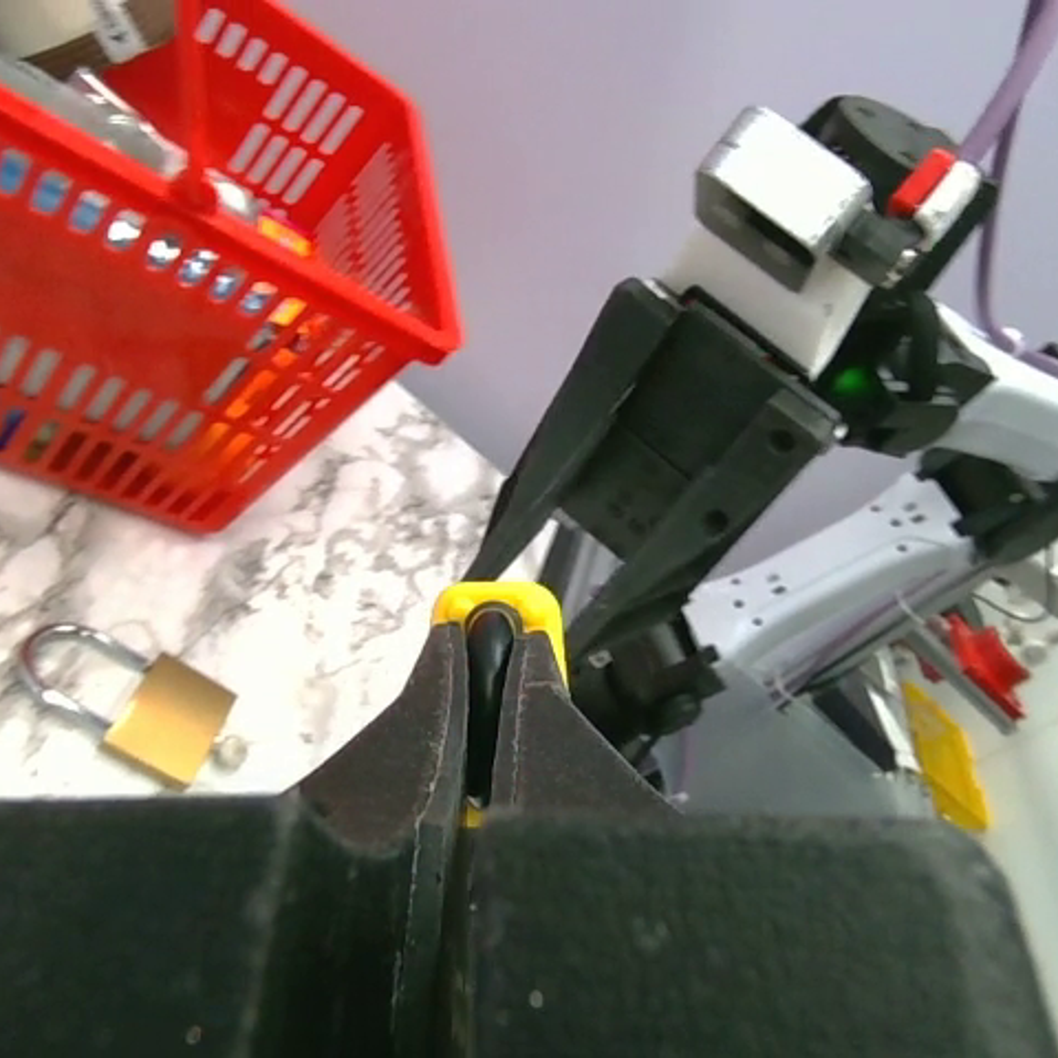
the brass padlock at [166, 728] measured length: 12.6 cm
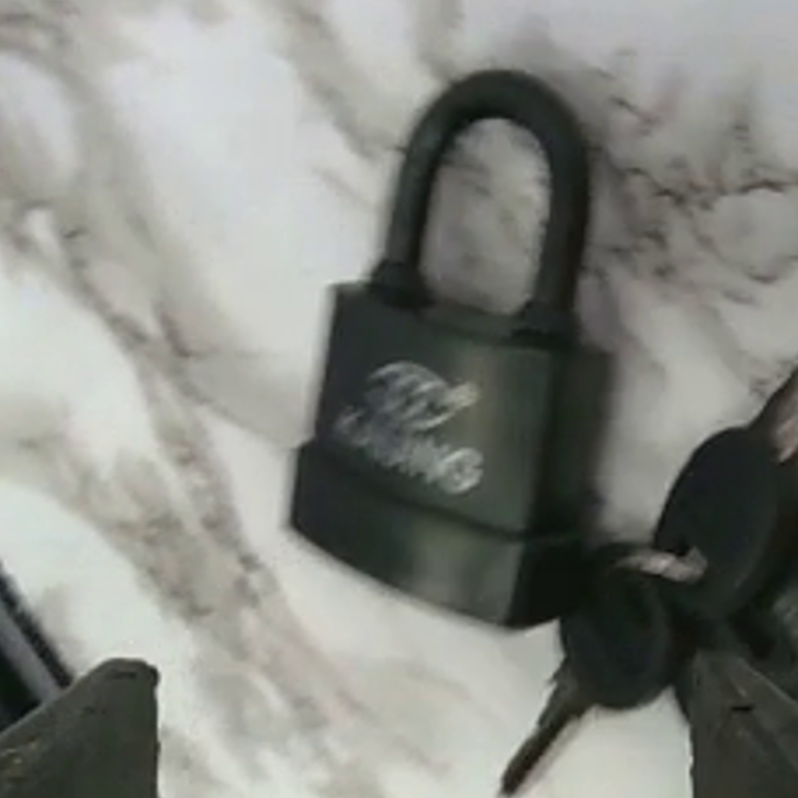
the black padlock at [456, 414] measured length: 8.9 cm
